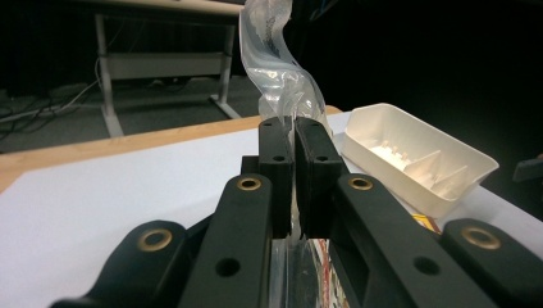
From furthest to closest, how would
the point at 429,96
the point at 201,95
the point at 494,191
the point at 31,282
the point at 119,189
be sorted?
the point at 201,95, the point at 429,96, the point at 494,191, the point at 119,189, the point at 31,282

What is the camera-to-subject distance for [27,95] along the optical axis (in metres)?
1.712

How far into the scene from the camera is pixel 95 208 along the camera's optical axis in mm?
339

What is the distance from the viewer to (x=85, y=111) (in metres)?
1.709

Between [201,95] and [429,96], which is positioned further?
[201,95]

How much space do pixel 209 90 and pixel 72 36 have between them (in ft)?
3.196

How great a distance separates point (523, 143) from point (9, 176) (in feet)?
3.666

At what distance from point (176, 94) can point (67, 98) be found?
0.696 meters

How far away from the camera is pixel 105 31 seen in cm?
147.1

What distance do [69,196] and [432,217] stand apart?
20.78 inches

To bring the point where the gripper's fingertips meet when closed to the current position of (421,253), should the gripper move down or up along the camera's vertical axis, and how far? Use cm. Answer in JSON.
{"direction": "down", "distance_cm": 2.4}

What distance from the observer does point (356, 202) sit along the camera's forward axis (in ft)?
0.231

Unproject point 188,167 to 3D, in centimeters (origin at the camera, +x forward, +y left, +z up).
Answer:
(43.9, 13.0, -2.1)

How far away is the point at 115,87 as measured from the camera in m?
2.021

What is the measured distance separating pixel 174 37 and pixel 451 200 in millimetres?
2068

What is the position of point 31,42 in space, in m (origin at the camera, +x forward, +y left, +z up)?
(1.567, 1.362, 0.631)

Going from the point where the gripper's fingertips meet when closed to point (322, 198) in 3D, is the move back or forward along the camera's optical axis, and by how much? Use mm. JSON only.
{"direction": "back", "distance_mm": 21}

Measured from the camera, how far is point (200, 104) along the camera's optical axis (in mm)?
2091

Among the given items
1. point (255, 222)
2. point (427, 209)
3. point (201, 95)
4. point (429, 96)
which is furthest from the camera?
point (201, 95)

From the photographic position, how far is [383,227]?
6.1 cm

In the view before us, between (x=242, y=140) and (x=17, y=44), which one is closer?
(x=242, y=140)

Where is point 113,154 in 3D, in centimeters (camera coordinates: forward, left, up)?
(43.6, 24.9, 0.0)

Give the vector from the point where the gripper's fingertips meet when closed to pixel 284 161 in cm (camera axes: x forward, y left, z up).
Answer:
(-1.9, 0.0, -0.7)

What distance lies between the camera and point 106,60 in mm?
1499

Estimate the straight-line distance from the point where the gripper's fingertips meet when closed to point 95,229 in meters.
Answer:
0.306

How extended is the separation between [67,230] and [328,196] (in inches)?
13.28

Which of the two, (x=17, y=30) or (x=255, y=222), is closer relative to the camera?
(x=255, y=222)
